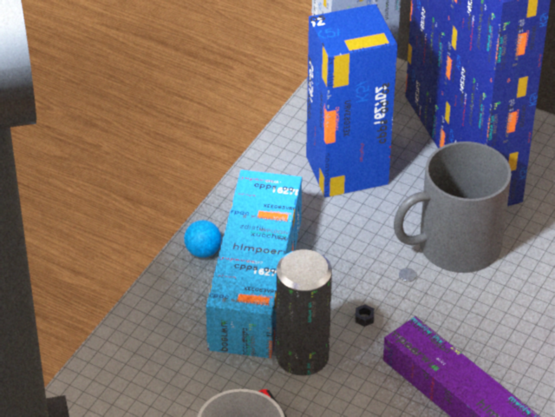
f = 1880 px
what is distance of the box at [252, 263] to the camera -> 1.88 meters
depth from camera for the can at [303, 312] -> 1.80 meters
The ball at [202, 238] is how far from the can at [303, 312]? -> 0.20 meters
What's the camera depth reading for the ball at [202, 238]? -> 1.95 meters
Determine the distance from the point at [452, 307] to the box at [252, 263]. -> 0.22 meters
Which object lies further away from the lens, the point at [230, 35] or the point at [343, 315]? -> the point at [230, 35]
